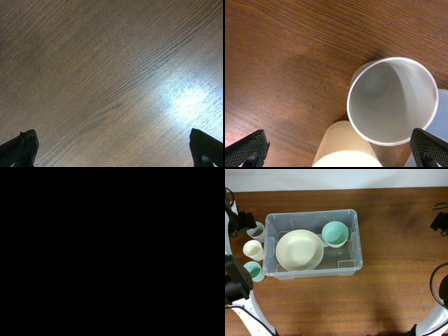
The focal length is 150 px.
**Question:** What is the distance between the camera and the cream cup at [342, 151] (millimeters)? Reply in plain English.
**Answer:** Depth: 135 mm.

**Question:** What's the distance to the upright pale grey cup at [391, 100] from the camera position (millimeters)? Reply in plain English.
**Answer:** Close to 189 mm.

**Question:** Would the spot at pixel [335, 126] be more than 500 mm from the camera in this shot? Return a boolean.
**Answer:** false

